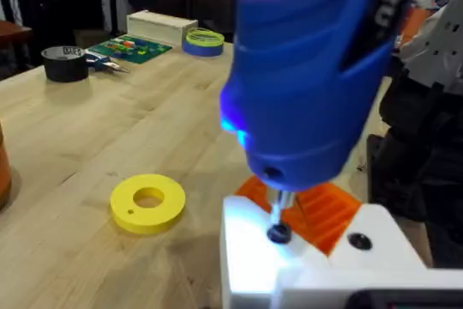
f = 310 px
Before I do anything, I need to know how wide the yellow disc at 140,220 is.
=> 8.4 cm
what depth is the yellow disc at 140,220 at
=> 34.6 cm
